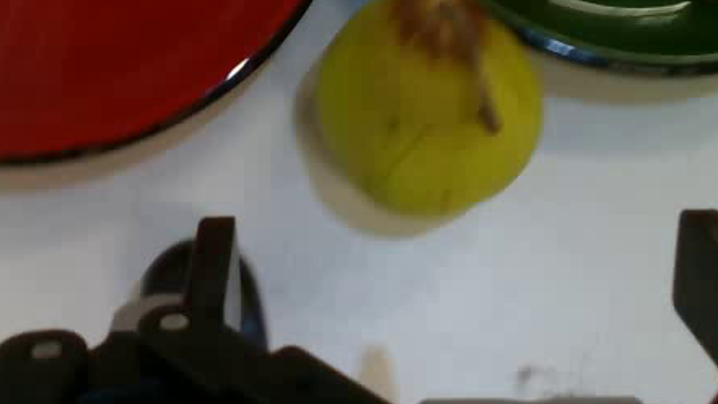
Test: the yellow-green pear width greater than 100 millimeters? Yes or no?
No
Let me know the depth of the yellow-green pear. Give it in millimeters.
299 millimeters.
